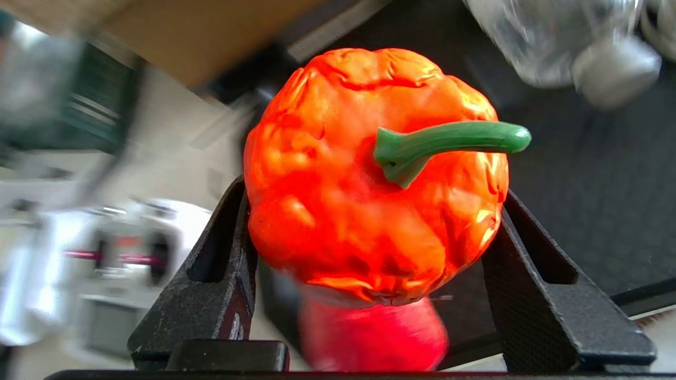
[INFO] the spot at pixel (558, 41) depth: 20 cm
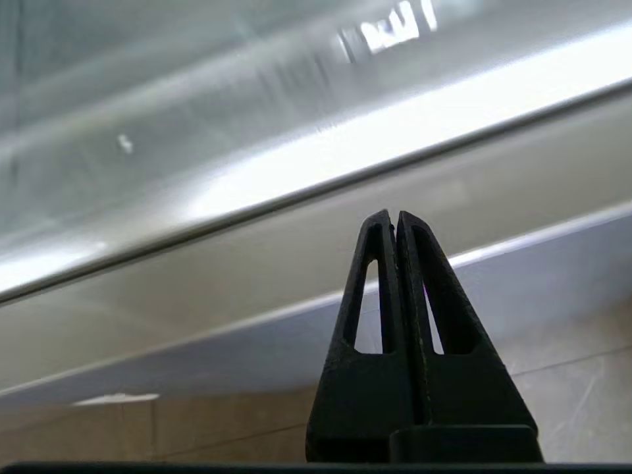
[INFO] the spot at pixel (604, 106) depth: 20 cm
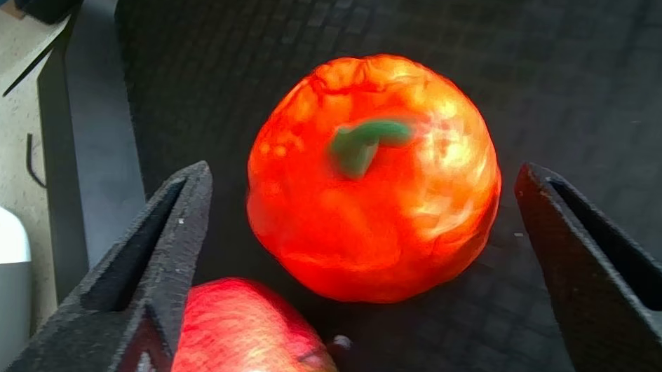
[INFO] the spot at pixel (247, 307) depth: 14 cm
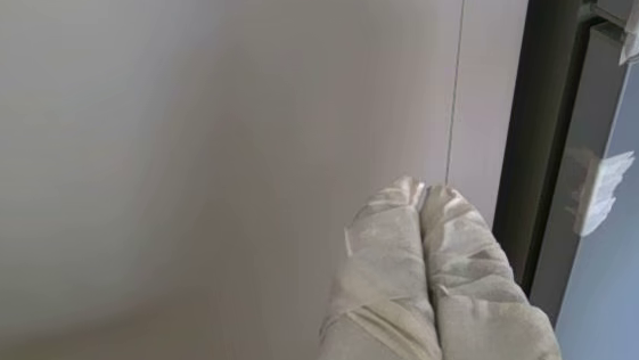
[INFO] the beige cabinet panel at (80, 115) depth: 43 cm
